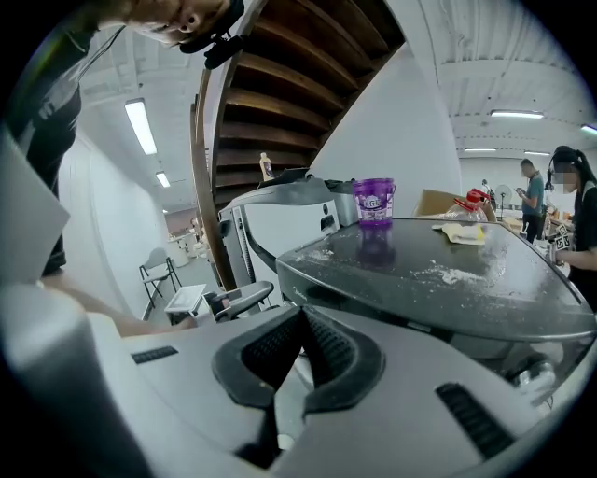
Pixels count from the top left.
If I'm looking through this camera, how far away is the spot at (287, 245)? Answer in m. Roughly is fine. roughly 0.58 meters
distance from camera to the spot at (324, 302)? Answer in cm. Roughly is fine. roughly 22 centimeters
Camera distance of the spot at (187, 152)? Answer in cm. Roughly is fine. roughly 225 centimeters
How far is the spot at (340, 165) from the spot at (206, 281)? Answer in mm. roughly 2840 millimeters
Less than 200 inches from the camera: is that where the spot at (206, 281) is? yes
